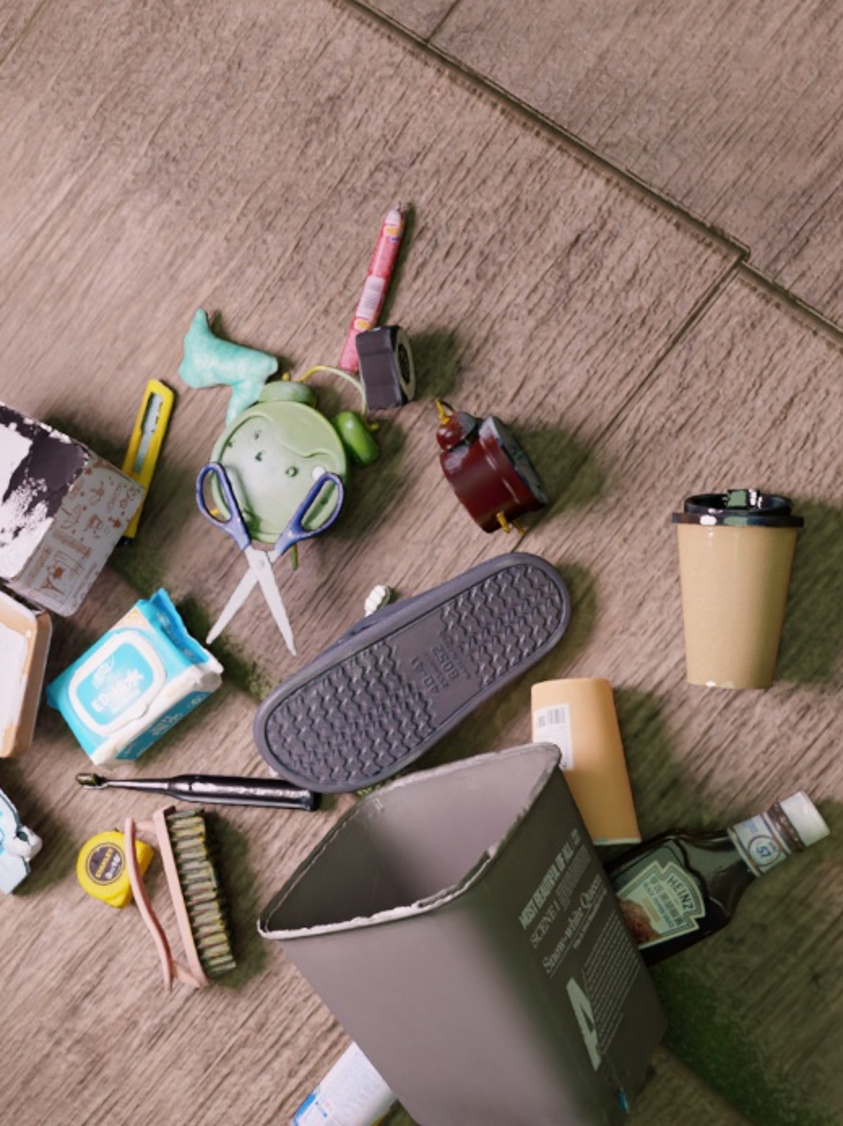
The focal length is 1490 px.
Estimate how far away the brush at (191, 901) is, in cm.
120.3
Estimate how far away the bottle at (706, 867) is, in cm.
109.2
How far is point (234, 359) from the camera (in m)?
1.244
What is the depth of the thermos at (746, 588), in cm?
108.9
